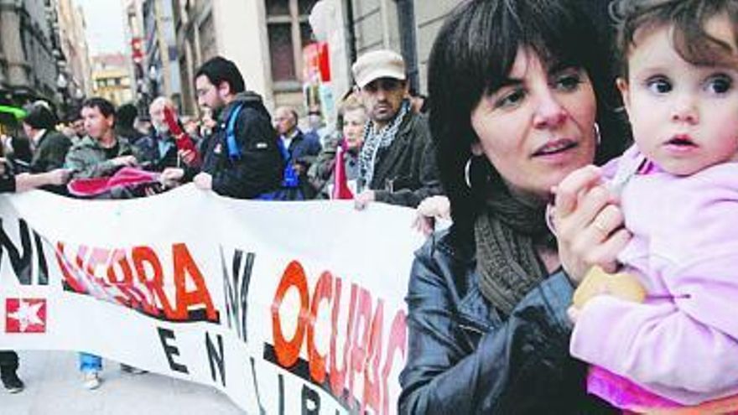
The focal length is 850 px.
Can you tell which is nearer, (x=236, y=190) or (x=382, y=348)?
(x=382, y=348)

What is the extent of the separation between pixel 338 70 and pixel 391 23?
2.06 m

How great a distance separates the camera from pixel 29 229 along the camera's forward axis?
5.17 metres

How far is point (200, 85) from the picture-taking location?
199 inches

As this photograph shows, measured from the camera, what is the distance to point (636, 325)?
101cm

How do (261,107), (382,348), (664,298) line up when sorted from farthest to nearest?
(261,107) > (382,348) > (664,298)

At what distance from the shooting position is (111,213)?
4906 mm

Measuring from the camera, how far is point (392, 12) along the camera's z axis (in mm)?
11023

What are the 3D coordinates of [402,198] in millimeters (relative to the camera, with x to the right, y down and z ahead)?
(136, -37, 3422)

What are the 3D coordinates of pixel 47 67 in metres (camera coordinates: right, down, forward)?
(-21.68, -9.44, 57.44)

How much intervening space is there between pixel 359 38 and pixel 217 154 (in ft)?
26.4

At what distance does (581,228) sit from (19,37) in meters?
40.1

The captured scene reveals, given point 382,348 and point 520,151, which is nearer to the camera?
point 520,151

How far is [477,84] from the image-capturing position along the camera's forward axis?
4.52 ft

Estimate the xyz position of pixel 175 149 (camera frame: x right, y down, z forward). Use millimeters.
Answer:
(-1522, -456, 6711)

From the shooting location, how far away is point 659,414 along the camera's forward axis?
1.06m

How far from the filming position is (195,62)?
43125 mm

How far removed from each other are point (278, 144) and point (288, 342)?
1579 mm

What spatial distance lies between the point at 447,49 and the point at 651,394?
649mm

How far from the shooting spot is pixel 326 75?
1445 cm

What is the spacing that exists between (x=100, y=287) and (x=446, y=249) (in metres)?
3.91

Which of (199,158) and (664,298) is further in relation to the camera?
(199,158)

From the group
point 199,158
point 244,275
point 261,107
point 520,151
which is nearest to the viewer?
point 520,151
